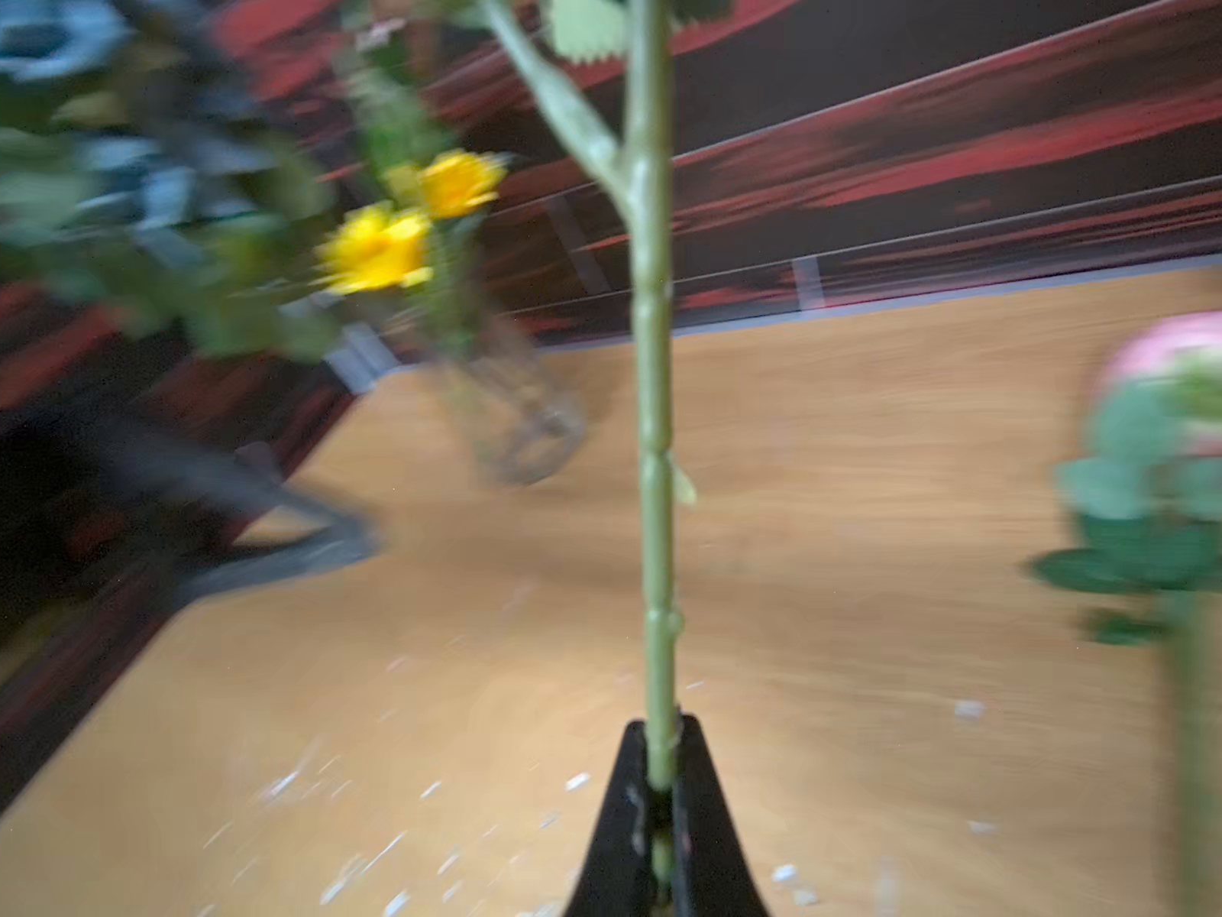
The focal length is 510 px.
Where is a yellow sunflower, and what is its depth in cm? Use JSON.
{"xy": [374, 256], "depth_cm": 34.5}
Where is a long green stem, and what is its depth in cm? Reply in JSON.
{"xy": [1184, 609], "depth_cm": 23.5}
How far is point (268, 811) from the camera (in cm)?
34.9
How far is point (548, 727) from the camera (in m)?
0.316
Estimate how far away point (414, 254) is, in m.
0.345
